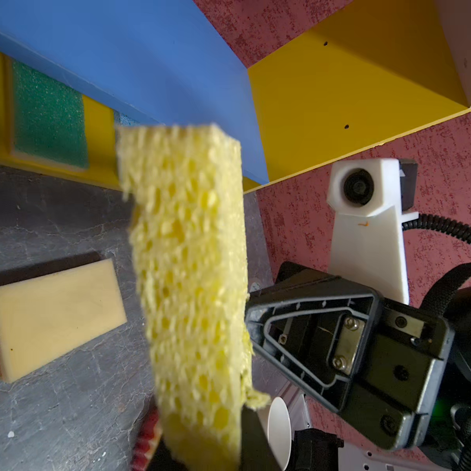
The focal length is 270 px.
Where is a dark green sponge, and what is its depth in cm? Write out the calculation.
Pixel: (50, 114)
Edge pixels: (11, 115), (84, 116)
Apparent size = sqrt((84 - 11)^2 + (116 - 115)^2) = 73 px
Actual size: about 6.9 cm
Distance from the camera = focal length * actual size / apparent size = 270 * 6.9 / 73 = 25.5 cm
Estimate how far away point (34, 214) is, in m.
0.265
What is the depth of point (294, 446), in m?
0.410
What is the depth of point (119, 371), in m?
0.301
